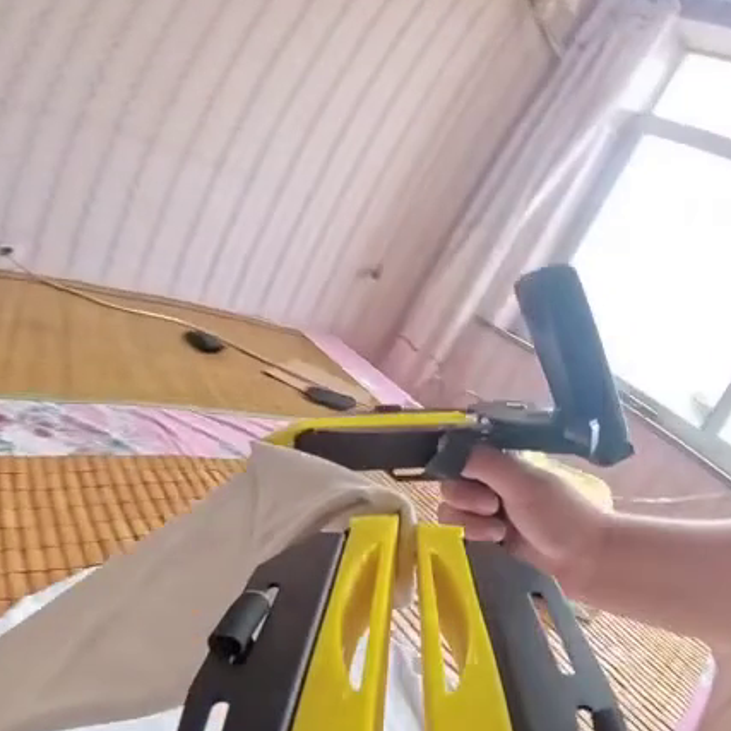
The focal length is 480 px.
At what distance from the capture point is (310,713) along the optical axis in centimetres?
6.1

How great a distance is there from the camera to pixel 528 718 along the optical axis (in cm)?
5.7

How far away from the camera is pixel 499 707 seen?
5.9cm

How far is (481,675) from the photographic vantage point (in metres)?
0.066

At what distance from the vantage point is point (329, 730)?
0.189 feet
